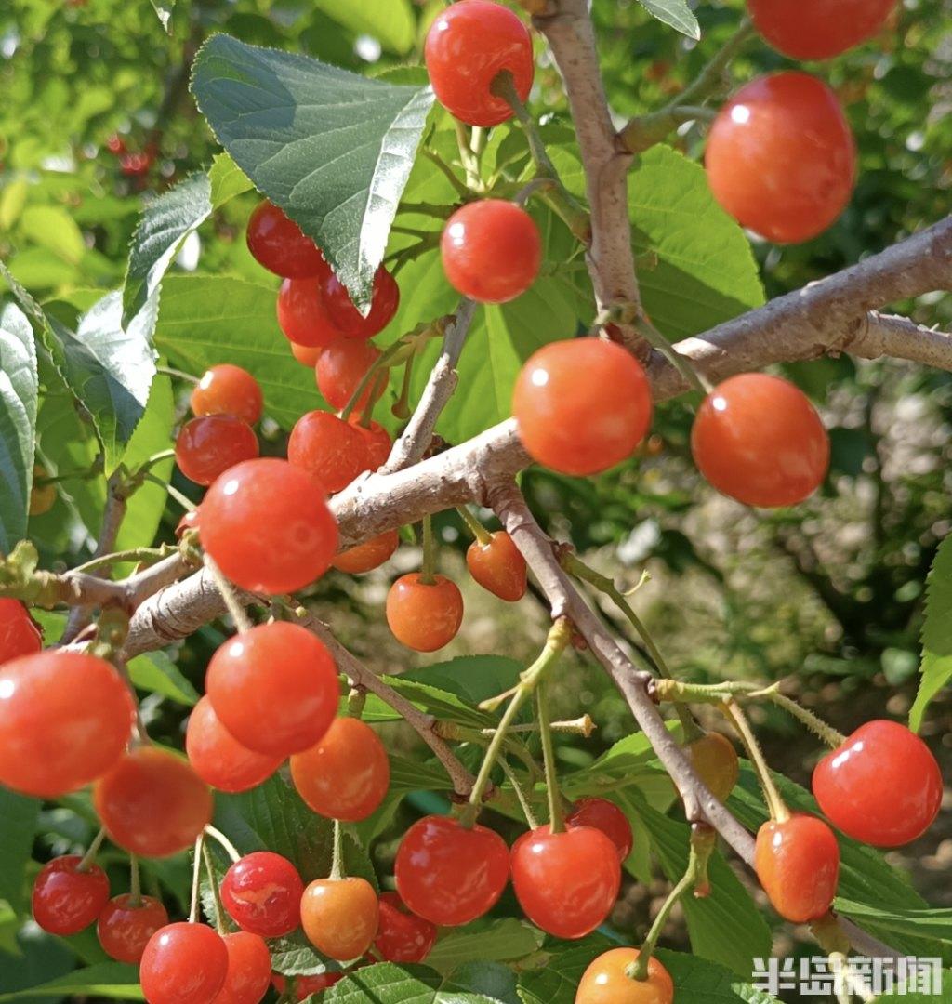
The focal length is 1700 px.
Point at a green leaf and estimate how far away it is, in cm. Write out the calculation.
Pixel: (315, 143)
Opposite edges: (213, 38), (390, 222)
Size in pixels = √((390 - 213)² + (222 - 38)²) = 255 px
Real size ≈ 3.2 cm
Distance from the camera = focal length · real size / size in pixels = 1700 · 3.2 / 255 = 21.3 cm
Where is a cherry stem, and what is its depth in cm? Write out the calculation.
Pixel: (510, 714)
Opposite edges: (460, 825), (562, 617)
Size in pixels = √((562 - 460)² + (825 - 617)²) = 232 px
Real size ≈ 2.6 cm
Distance from the camera = focal length · real size / size in pixels = 1700 · 2.6 / 232 = 19.1 cm
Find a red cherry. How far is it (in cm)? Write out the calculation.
Pixel: (782, 157)
Opposite edges: (778, 74), (786, 243)
Size in pixels = √((786 - 778)² + (243 - 74)²) = 169 px
Real size ≈ 1.6 cm
Distance from the camera = focal length · real size / size in pixels = 1700 · 1.6 / 169 = 16.1 cm
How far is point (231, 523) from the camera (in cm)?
17.3
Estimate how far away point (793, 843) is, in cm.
18.7
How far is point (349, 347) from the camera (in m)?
0.24
